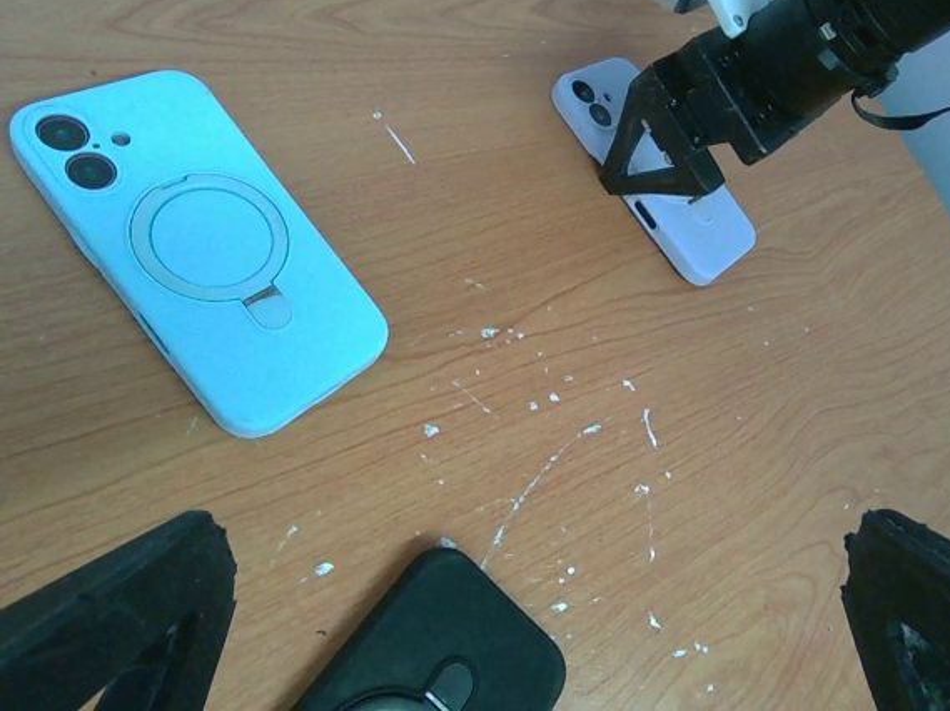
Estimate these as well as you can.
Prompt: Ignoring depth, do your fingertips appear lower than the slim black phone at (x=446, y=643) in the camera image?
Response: nope

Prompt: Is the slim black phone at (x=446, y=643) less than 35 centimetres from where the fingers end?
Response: yep

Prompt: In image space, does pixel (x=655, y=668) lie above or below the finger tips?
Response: below

